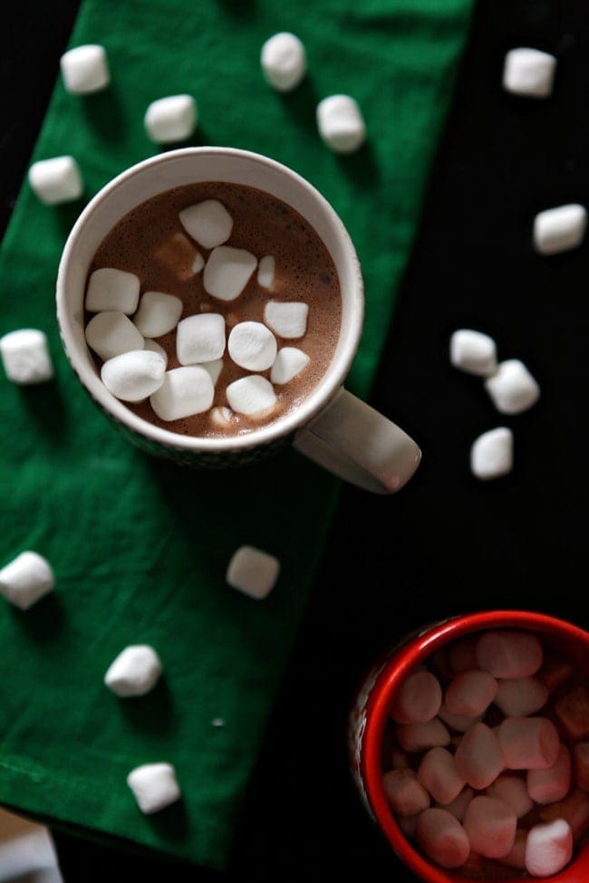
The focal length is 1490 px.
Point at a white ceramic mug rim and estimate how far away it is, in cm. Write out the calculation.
Location: (197, 440)
Endpoints: (75, 223), (323, 407)
Span in pixels = √((323 − 75)² + (407 − 223)²) = 309 px
Physical span ≈ 8.3 cm
Distance from the camera = focal length × physical span ÷ span in pixels = 1490 × 8.3 ÷ 309 = 40.0 cm
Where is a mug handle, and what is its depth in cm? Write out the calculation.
Location: (359, 445)
Endpoints: (311, 421), (413, 472)
Span in pixels = √((413 − 311)² + (472 − 421)²) = 114 px
Physical span ≈ 3.2 cm
Distance from the camera = focal length × physical span ÷ span in pixels = 1490 × 3.2 ÷ 114 = 41.8 cm
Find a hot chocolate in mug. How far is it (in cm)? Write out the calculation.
Location: (321, 408)
Endpoints: (111, 180), (389, 493)
Span in pixels = √((389 − 111)² + (493 − 180)²) = 419 px
Physical span ≈ 11.5 cm
Distance from the camera = focal length × physical span ÷ span in pixels = 1490 × 11.5 ÷ 419 = 40.9 cm
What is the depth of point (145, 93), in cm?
47.3
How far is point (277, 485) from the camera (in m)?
0.471
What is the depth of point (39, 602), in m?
0.471
